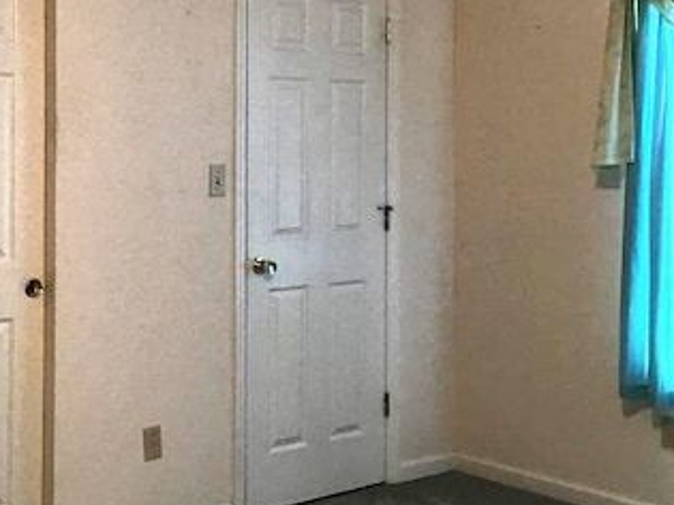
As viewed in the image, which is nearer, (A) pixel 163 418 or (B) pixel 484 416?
(A) pixel 163 418

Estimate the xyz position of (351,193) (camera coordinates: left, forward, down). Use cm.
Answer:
(-6, 458, -23)

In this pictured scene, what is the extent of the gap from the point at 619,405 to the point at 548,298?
1.55 ft

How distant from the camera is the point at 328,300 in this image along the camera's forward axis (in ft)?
14.9

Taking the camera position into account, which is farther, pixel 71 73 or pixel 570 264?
pixel 570 264

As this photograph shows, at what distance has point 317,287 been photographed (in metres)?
4.49

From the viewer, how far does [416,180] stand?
4.79m

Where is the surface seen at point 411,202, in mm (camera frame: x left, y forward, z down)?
(-297, 4793, -202)

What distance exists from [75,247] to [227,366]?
0.75m

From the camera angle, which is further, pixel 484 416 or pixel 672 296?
pixel 484 416

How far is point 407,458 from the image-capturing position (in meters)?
4.85

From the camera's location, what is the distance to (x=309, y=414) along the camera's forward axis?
177 inches

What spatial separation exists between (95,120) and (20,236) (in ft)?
1.42

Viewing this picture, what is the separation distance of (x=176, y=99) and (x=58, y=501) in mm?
1350

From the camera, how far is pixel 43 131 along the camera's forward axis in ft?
12.3

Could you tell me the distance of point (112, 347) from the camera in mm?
3917

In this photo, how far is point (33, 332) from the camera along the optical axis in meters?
3.81

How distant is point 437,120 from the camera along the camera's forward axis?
4.85 m

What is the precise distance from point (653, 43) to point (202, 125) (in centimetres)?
157

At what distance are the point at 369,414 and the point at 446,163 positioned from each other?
3.44 ft

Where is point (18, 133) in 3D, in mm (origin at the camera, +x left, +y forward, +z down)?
(996, 3707, -370)
